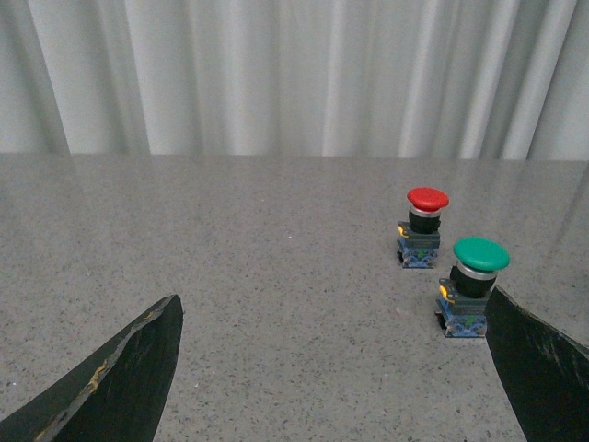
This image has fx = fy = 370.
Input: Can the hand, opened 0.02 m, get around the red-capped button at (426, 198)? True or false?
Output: false
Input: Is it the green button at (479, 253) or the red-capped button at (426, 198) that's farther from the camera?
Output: red-capped button
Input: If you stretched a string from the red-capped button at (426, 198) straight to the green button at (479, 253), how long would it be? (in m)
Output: 0.091
